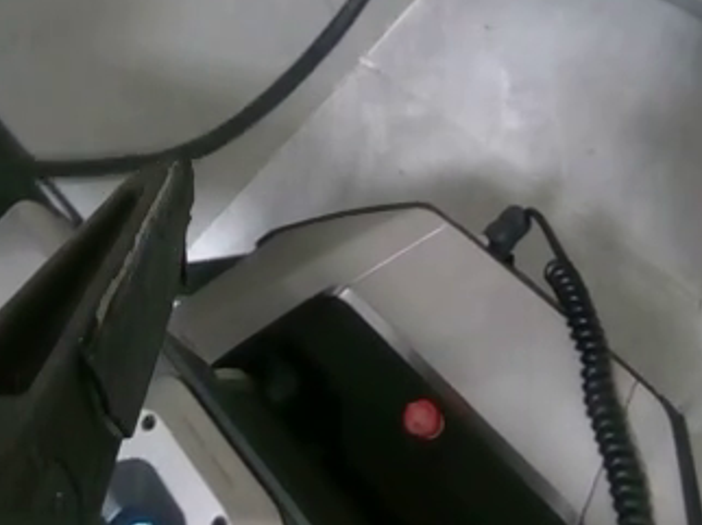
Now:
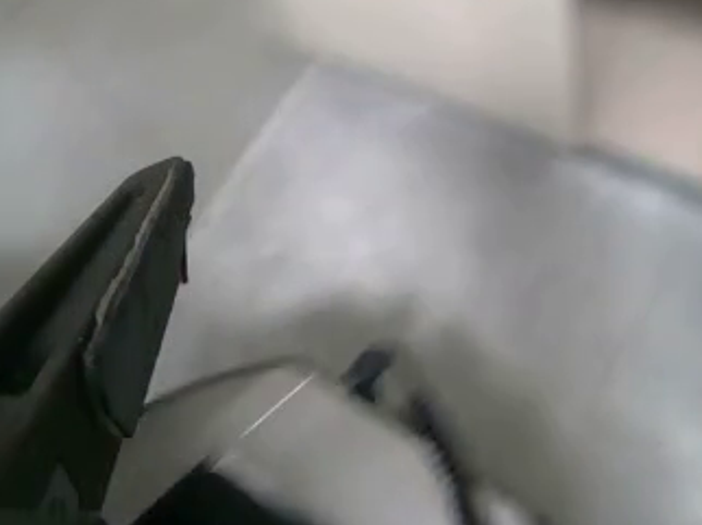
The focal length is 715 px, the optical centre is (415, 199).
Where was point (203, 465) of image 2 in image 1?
[326, 292]
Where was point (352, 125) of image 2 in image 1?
out of view
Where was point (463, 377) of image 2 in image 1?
[599, 270]
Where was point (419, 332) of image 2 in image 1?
[562, 213]
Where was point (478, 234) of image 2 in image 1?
[643, 121]
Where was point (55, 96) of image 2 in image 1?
out of view
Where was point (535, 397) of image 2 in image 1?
[677, 303]
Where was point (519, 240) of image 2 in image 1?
[689, 134]
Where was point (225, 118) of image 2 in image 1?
out of view
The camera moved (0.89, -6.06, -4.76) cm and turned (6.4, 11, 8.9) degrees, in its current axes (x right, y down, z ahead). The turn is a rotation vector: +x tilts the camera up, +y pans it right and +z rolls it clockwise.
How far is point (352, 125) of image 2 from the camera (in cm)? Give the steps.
Same point in image 1: out of view, so can't triangulate
Depth by eye ≈ 92.5 cm
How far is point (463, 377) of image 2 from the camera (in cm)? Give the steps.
Same point in image 1: (599, 270)
Lens distortion: small
With the camera's turn undone = (599, 270) rotated by (-6.4, -11, -8.9) degrees = (475, 330)
Parallax in y = 330 - 377 = -47 px
Pixels from centre = 330 - 199 = 131 px
Depth = (focal length * move down - pixels from centre * move ahead) / parallax = (715 * (-6.06) - 131 * (-4.76)) / (-47) = (-4332.9 - (-623.56)) / (-47) = -3709.34 / (-47) = 78.9 cm
